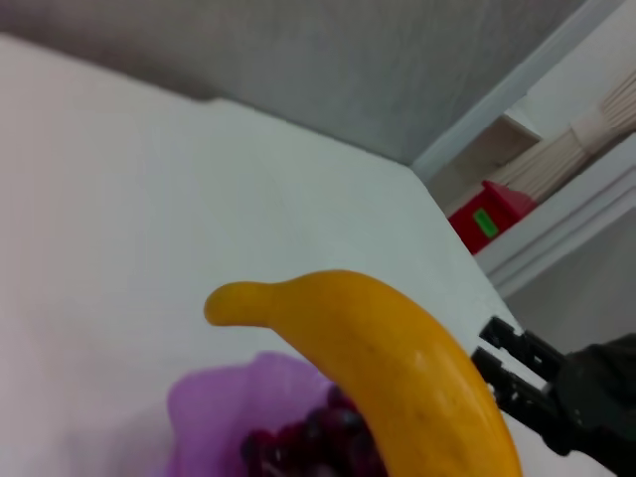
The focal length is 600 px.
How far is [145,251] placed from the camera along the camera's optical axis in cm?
35.1

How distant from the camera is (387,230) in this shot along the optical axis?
2.062 ft

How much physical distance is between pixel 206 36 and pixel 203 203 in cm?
18.4

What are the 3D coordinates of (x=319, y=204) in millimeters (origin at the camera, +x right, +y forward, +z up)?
(8, 559, 34)

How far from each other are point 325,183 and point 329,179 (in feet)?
0.053

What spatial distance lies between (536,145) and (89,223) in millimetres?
1798

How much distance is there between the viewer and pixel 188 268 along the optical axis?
14.43 inches

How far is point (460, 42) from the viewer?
700 millimetres

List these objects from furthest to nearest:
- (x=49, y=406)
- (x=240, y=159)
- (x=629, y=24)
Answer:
(x=629, y=24)
(x=240, y=159)
(x=49, y=406)

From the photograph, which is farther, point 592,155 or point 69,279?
point 592,155

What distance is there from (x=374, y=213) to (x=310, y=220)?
0.131 meters

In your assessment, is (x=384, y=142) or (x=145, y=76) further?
(x=384, y=142)

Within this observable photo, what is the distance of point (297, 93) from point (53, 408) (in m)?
0.460

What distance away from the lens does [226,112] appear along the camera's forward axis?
561mm

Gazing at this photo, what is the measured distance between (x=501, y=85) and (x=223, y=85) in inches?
16.45

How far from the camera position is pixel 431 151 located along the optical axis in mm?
880

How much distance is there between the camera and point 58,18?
1.502 feet

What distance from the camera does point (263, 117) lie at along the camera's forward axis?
0.611m

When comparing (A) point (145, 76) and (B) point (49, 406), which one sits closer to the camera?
(B) point (49, 406)

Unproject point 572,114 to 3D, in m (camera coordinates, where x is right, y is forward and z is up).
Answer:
(0.782, 1.828, 0.379)

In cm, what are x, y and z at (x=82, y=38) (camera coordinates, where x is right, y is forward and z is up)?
(-17.9, 48.0, 16.0)

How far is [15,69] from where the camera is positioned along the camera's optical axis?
392mm

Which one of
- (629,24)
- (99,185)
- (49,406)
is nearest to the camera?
(49,406)
